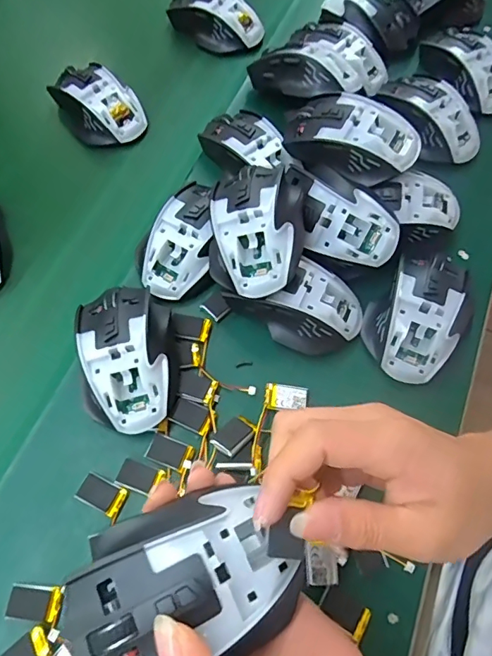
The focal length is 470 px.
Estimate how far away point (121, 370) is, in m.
0.334
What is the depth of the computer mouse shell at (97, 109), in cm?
48.8
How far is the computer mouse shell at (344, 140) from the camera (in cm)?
40.2
